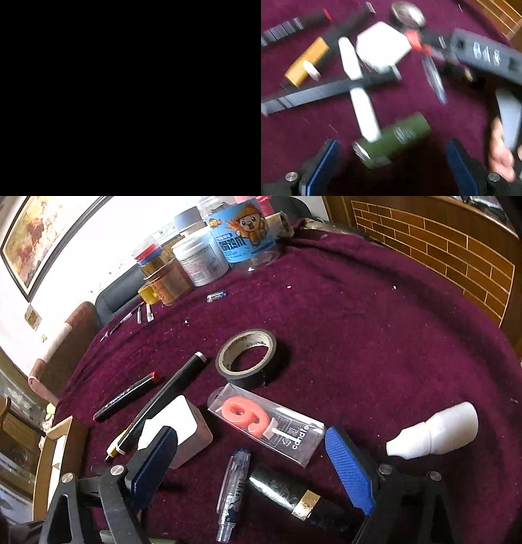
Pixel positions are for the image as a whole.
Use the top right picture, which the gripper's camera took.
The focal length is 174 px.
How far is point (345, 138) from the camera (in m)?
0.163
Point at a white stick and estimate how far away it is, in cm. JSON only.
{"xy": [359, 89], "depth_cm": 18.2}
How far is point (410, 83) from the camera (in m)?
0.215
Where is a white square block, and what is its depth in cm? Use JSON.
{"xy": [382, 45], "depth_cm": 20.5}
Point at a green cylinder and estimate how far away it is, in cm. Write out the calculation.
Location: (393, 144)
Endpoints: (387, 127), (398, 152)
Apparent size = sqrt((398 - 387)^2 + (152 - 127)^2) = 27 px
Actual size ≈ 2.7 cm
Distance = focal length * actual size / apparent size = 174 * 2.7 / 27 = 17.4 cm
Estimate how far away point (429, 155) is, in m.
0.176
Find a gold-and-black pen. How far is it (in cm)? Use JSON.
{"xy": [308, 62], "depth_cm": 17.9}
